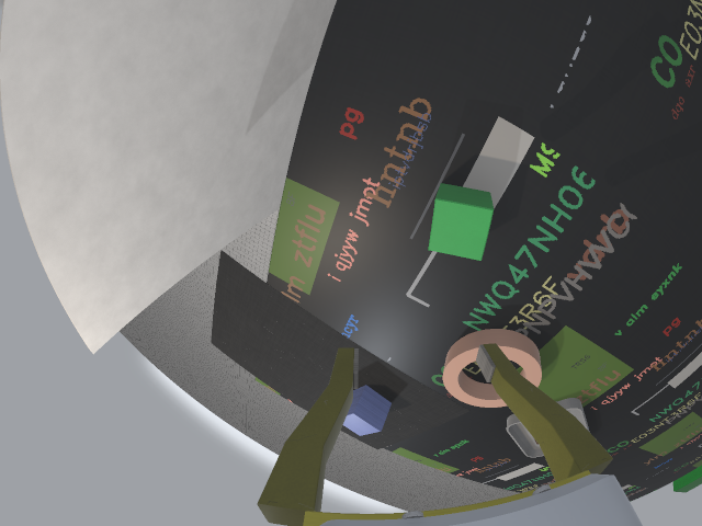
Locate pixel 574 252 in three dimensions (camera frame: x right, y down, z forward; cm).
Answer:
(18.7, -0.9, 19.4)

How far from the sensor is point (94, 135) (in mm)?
275

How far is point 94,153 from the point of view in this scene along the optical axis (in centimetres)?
29.0

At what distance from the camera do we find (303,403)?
1.649 ft

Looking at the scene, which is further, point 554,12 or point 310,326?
point 310,326

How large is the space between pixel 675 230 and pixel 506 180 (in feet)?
0.578

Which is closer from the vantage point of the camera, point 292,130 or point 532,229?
point 532,229

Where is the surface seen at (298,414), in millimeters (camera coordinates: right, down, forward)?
(-492, 1434, 2468)

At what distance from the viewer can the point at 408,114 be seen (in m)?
0.196

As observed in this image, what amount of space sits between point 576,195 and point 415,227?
0.456ft

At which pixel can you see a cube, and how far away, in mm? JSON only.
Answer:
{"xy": [461, 221], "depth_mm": 184}

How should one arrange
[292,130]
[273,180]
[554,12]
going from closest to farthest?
[554,12] < [292,130] < [273,180]

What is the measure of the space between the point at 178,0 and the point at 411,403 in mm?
701

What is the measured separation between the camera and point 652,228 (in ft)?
0.492

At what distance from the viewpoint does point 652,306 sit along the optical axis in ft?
0.576

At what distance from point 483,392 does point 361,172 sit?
278 mm

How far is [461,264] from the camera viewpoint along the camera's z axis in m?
0.243

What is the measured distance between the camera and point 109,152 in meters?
0.315
